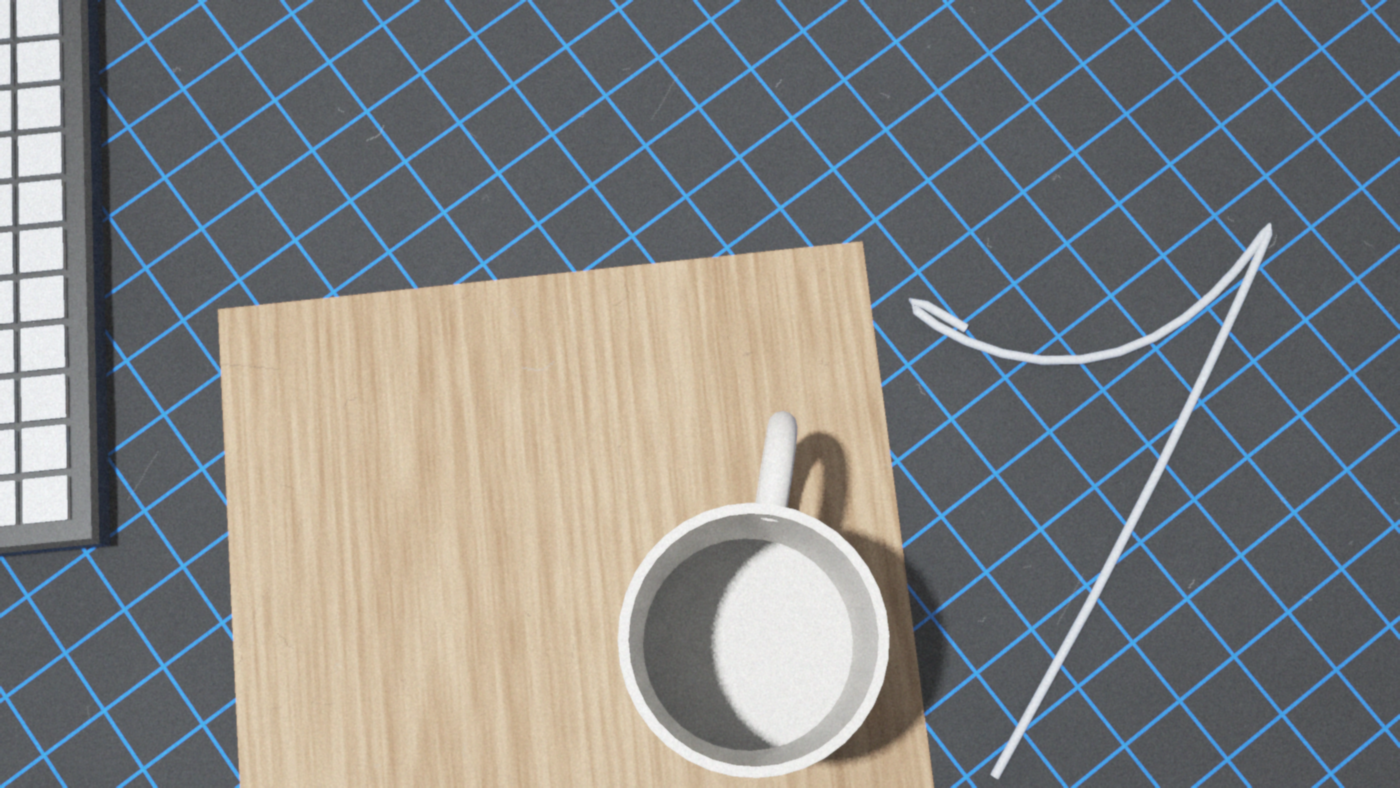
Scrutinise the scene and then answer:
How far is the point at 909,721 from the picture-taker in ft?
1.752

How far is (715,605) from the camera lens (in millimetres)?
539

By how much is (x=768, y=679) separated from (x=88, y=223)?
1.015ft

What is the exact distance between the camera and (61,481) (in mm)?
538

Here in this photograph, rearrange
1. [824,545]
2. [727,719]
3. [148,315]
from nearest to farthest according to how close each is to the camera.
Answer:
[824,545] → [727,719] → [148,315]

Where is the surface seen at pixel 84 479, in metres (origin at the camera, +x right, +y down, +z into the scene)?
(-0.227, 0.031, 0.541)

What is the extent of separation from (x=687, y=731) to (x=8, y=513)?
26.0cm

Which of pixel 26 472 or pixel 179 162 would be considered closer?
pixel 26 472

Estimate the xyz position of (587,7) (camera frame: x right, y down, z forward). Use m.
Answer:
(-0.045, -0.155, 0.588)

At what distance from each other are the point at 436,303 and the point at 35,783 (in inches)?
8.96

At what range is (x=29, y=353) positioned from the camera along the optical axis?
0.547 m

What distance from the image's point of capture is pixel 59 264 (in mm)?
553

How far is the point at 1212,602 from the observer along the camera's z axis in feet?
1.776

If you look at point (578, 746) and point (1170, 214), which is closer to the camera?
point (578, 746)

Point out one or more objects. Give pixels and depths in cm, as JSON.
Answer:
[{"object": "mug", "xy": [754, 631], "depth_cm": 53.7}]

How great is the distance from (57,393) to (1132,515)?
1.315 ft

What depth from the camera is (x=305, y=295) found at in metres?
0.567

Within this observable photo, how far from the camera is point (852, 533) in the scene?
54.7 cm
